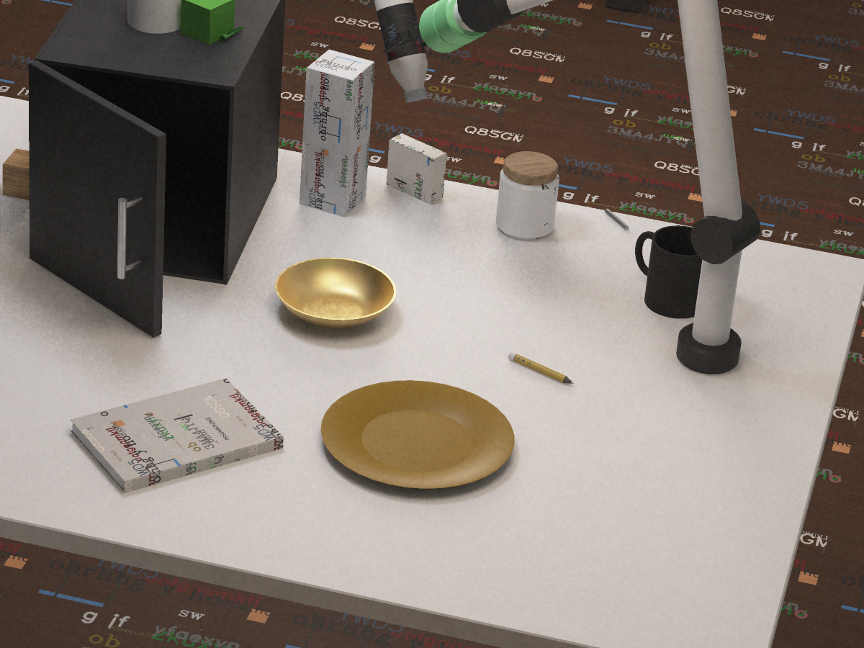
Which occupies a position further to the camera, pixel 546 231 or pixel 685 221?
pixel 685 221

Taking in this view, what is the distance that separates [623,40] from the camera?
6.12 m

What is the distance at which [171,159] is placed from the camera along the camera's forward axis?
3.95 metres

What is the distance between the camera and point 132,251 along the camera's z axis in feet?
11.52

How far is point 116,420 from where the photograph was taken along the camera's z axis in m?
3.35

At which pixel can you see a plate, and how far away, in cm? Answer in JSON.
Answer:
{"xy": [417, 434], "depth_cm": 339.3}

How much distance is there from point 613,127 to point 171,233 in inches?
84.14

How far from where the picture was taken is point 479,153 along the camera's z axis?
5.61m

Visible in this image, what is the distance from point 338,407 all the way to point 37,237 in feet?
1.72

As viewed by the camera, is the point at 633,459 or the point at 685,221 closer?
the point at 633,459

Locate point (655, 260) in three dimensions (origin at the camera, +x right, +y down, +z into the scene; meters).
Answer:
(0.296, -0.084, 3.659)

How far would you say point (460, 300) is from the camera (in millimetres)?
3681

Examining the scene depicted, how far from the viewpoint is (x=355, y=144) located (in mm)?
3813

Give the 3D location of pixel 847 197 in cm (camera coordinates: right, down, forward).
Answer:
(83.6, -25.4, 556.3)

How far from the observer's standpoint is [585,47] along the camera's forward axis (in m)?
6.07

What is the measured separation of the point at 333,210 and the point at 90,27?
0.45 metres

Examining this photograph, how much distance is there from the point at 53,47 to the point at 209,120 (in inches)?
14.80

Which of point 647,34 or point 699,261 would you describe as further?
point 647,34
